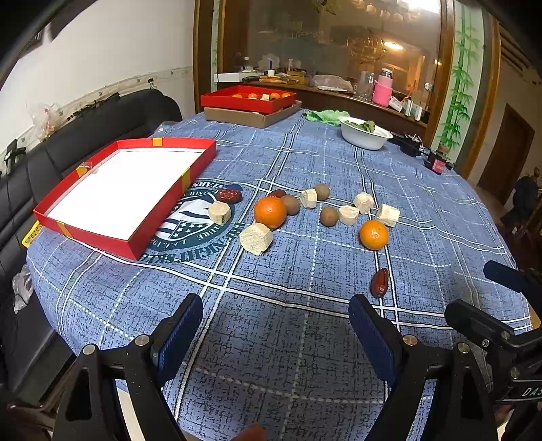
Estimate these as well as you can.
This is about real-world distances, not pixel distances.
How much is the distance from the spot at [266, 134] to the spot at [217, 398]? 46.0 cm
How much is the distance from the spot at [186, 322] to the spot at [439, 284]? 25.4 cm
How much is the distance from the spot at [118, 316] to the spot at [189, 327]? 10.4 cm
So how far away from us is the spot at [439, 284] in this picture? 18.2 cm
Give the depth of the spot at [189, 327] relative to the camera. 8.7 cm
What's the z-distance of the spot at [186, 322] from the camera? 8.5 cm
